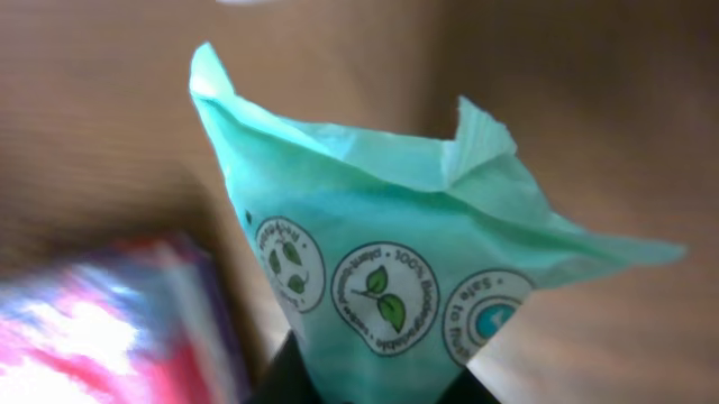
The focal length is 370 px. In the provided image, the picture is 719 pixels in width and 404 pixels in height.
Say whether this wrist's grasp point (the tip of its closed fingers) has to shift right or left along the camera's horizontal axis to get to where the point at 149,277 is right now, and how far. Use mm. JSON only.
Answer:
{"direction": "left", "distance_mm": 87}

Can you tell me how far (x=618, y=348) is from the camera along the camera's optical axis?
0.502ft

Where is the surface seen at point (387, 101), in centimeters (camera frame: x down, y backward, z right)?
(-4.3, -15.9, 1.3)

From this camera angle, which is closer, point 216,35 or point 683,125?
point 683,125

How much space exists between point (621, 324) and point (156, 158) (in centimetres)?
23.1

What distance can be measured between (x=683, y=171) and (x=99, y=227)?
0.280m

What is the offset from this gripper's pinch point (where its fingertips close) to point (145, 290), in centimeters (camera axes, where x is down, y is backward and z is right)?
(0.3, -5.6, -8.8)

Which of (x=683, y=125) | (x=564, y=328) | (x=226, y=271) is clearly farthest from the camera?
(x=226, y=271)

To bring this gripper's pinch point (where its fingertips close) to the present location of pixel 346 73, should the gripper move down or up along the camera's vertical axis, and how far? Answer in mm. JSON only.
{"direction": "up", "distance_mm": 91}

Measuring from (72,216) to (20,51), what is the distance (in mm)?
93

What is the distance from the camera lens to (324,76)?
164mm

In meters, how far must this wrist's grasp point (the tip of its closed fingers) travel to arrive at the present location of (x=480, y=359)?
0.101

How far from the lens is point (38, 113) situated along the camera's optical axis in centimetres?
20.1

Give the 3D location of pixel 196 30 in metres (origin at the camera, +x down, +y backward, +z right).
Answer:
(-0.082, -0.174, -0.077)

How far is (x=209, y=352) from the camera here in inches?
6.56

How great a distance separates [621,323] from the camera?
15.2 centimetres

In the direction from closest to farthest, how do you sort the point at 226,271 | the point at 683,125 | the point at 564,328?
the point at 683,125 < the point at 564,328 < the point at 226,271

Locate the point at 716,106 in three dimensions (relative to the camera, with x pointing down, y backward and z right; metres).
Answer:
(-0.035, -0.134, 0.133)

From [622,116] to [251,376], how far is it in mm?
212

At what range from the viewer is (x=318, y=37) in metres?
0.162

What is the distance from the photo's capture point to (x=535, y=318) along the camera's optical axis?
15.9cm

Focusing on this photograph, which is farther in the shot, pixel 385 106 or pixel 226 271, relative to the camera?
pixel 226 271

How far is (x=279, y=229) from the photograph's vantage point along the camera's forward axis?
0.068m

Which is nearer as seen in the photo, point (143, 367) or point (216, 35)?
point (143, 367)

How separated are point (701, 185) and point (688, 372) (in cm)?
7.7

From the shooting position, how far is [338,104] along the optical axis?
0.164m

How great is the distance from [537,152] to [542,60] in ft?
0.119
